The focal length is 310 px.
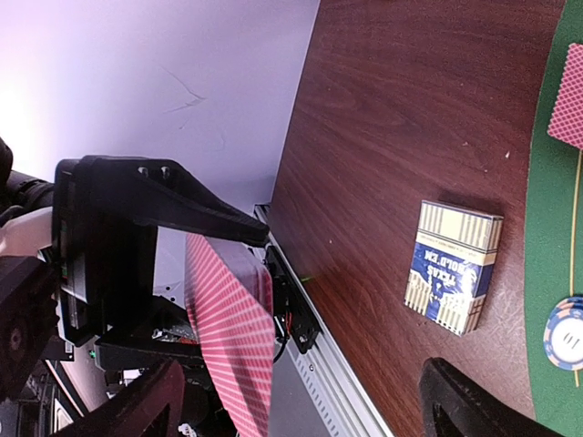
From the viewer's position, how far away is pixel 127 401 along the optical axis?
0.210 feet

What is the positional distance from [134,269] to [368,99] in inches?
11.21

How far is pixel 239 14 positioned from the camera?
0.419 metres

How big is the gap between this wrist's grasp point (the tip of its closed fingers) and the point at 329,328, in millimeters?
315

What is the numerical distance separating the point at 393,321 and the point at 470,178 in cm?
15.6

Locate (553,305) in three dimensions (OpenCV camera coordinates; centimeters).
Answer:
(16.4, 5.7, 14.3)

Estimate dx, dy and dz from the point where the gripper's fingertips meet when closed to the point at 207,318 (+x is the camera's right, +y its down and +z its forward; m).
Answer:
(-0.039, -0.012, 0.029)

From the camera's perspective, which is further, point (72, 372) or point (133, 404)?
point (72, 372)

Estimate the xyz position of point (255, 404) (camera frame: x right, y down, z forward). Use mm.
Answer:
(-11, 53, 75)

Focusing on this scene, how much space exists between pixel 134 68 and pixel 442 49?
444mm

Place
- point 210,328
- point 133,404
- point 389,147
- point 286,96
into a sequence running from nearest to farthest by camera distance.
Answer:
point 133,404, point 210,328, point 389,147, point 286,96

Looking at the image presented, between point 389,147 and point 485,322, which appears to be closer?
point 485,322

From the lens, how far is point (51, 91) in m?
0.375

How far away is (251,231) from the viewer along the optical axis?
131mm

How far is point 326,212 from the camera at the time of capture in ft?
1.312

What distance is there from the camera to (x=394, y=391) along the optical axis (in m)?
0.274

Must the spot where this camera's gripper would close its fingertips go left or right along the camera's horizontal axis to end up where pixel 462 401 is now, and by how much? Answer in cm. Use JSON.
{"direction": "right", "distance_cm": 4.6}

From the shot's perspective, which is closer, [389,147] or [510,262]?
[510,262]

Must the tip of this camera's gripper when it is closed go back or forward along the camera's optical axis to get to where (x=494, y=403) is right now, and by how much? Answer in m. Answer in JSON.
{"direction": "back", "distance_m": 0.034}

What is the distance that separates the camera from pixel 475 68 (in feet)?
0.644

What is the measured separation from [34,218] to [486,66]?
0.986 ft

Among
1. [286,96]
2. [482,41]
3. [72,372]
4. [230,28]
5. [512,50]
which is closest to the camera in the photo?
[512,50]

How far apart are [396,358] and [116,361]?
0.830 feet

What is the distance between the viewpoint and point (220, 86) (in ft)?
1.586

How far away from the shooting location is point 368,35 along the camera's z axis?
0.312 m

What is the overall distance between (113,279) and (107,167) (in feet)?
0.209

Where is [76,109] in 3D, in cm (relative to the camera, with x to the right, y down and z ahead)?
(-37.1, -18.1, 41.2)
